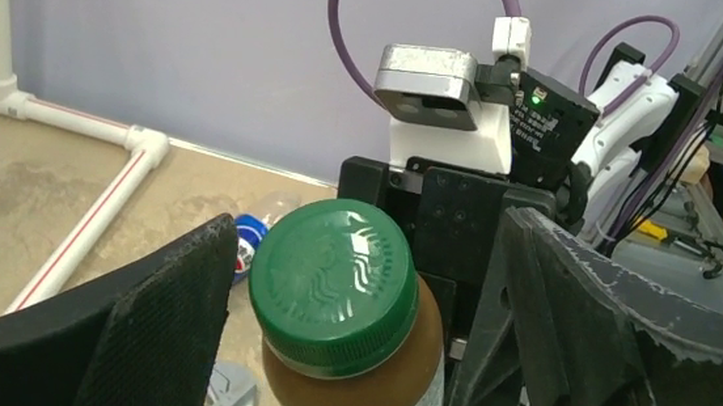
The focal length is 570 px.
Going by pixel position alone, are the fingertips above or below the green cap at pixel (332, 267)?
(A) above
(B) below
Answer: A
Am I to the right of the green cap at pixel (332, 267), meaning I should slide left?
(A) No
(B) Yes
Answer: B
